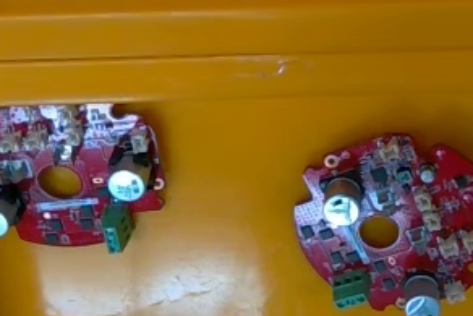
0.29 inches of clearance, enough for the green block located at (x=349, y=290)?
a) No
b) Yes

a)

